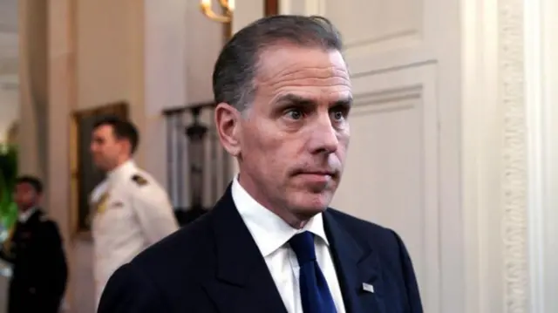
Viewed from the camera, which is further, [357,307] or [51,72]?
[51,72]

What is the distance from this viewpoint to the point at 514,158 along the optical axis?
2117 millimetres

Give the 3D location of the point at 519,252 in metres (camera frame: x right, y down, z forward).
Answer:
(0.60, 0.24, 2.11)

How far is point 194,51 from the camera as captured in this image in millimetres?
5566

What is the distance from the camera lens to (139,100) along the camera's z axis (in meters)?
6.00

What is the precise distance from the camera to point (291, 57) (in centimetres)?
124

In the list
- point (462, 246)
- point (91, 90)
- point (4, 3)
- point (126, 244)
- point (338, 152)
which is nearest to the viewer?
point (338, 152)

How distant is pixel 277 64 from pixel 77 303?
5.64 metres

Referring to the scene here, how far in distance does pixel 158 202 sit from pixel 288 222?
2.61m

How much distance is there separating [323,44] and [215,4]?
4201 mm

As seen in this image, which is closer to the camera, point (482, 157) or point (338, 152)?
point (338, 152)

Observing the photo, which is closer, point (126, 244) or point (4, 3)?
point (126, 244)

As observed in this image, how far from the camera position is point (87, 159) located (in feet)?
21.8

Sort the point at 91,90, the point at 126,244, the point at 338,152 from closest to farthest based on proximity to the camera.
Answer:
the point at 338,152
the point at 126,244
the point at 91,90

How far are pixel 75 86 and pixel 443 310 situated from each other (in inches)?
206

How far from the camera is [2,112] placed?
40.9 feet

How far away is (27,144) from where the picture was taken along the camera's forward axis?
25.4 feet

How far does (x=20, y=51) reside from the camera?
789 centimetres

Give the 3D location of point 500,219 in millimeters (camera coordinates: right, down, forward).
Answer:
(552, 157, 2096)

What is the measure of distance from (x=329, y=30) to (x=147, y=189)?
2.71m

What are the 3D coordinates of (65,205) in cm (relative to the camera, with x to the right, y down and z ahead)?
(-175, 40, 688)

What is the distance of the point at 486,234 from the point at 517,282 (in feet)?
0.52

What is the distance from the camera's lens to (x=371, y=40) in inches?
92.7
